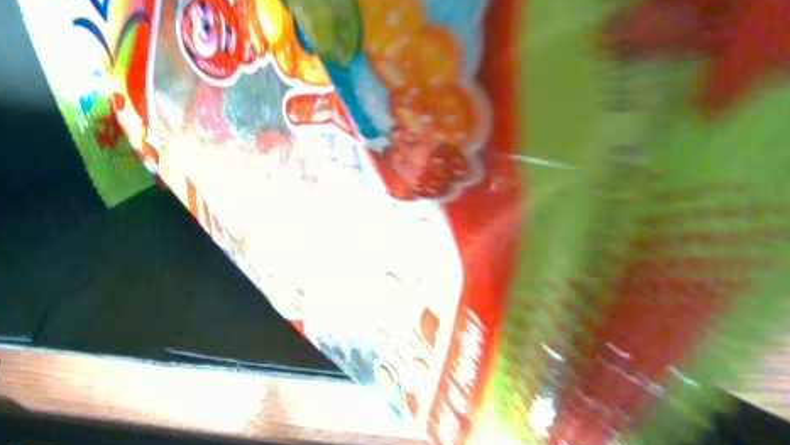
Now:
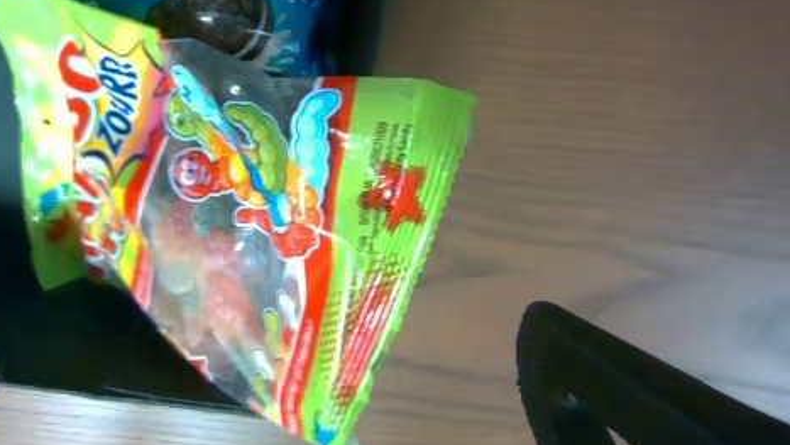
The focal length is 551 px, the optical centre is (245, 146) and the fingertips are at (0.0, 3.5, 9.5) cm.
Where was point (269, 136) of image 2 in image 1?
out of view
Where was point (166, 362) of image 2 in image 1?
[262, 312]
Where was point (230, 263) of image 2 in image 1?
[302, 194]
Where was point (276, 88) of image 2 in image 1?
out of view
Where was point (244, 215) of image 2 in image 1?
[299, 110]
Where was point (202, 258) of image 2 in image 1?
[254, 183]
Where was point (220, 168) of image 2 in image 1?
[245, 13]
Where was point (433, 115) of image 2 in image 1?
out of view
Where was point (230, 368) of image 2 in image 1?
[338, 347]
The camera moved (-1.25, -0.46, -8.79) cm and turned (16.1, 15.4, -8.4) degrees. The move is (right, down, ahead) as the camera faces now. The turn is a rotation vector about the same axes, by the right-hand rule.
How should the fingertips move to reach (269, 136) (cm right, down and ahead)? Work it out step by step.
Match in image 1: out of view, so can't triangulate
Estimated depth ≈ 14.6 cm
Right of the camera = (x - centre x) × depth / focal length = (269 - 245) × 14.6 / 551 = 0.6 cm
Down from the camera = (y - centre y) × depth / focal length = (136 - 146) × 14.6 / 551 = -0.3 cm
Offset = (right, down, depth) - fingertips = (0.6, -0.3, 14.6) - (0.0, 3.5, 9.5) = (0.6, -3.8, 5.1) cm
Between the fingers? no
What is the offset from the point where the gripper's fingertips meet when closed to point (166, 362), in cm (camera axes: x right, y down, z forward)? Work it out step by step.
Match in image 1: (262, 312)
Lens distortion: small
Corrected for the turn = (262, 312) rotated by (-16.1, -15.4, 8.4) degrees = (60, 502)
Parallax in y = 502 - 362 = 140 px
Pixels from centre = 502 - 146 = 356 px
Depth = (focal length × move down - pixels from centre × move ahead) / parallax = (551 × (-0.46) - 356 × (-8.79)) / 140 = (-253.46 - (-3129.24)) / 140 = 2875.78 / 140 = 20.5 cm
Right of the camera = (x - centre x) × depth / focal length = (166 - 245) × 20.5 / 551 = -2.9 cm
Down from the camera = (y - centre y) × depth / focal length = (362 - 146) × 20.5 / 551 = 8.0 cm
Offset = (right, down, depth) - fingertips = (-2.9, 8.0, 20.5) - (0.0, 3.5, 9.5) = (-2.9, 4.5, 11.0) cm
Between the fingers? no
